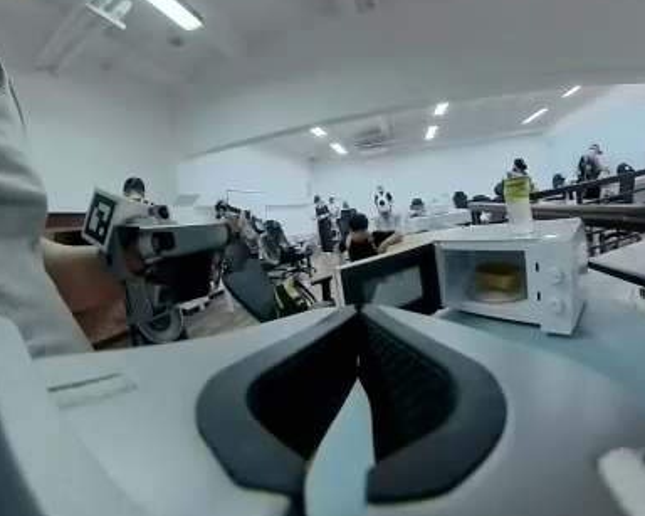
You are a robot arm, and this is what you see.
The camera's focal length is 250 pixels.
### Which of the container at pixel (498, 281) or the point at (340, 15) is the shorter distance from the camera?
container at pixel (498, 281)

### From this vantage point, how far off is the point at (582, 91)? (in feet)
9.8

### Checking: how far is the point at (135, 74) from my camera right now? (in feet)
8.0

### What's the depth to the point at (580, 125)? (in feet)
11.4

